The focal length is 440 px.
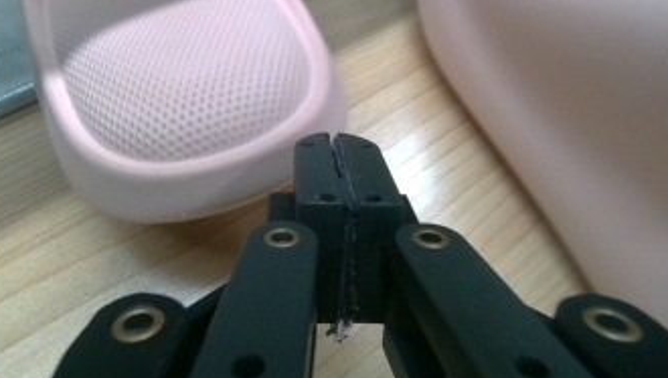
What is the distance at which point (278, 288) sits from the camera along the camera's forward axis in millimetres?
63

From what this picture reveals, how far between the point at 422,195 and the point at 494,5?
0.228 ft

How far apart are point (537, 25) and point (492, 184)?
0.183 feet

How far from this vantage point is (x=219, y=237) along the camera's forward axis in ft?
0.467

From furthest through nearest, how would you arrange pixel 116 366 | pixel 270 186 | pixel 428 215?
pixel 428 215 > pixel 270 186 > pixel 116 366

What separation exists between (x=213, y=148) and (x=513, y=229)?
106 mm

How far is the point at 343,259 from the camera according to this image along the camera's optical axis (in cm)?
8.1

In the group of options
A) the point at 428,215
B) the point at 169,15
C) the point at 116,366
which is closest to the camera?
the point at 116,366

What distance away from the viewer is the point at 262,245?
0.073 m

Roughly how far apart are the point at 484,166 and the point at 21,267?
6.34 inches

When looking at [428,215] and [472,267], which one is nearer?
[472,267]

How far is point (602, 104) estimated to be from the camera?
0.414 feet

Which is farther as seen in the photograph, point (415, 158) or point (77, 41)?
point (415, 158)

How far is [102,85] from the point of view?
11.4 centimetres

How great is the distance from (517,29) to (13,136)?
0.179 meters

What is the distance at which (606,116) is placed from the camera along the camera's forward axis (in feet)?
0.415

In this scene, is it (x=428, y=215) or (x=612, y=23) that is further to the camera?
(x=428, y=215)

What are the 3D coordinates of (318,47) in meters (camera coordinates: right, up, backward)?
(-0.005, 0.042, -0.131)

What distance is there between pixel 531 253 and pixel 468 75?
0.222 ft

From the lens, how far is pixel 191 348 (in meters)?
0.060

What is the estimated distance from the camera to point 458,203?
0.159 meters

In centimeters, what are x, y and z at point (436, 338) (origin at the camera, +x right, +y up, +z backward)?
(1.4, -2.0, -6.1)

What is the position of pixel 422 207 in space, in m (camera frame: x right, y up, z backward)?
(0.030, -0.006, -0.157)
